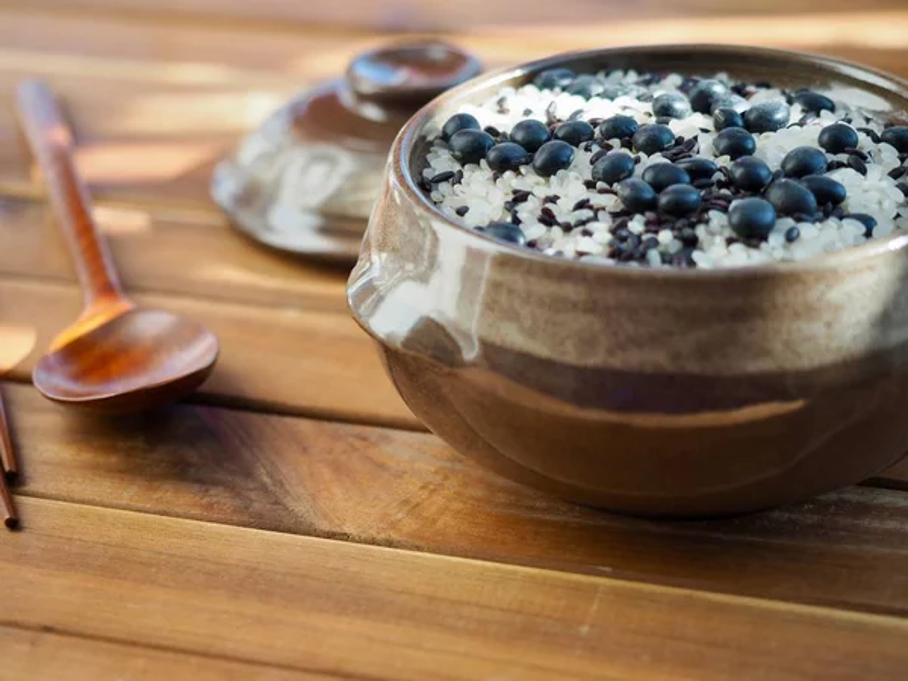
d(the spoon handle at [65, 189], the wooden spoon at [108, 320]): 9.1 cm
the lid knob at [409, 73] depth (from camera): 61.5 cm
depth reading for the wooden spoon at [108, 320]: 56.3 cm
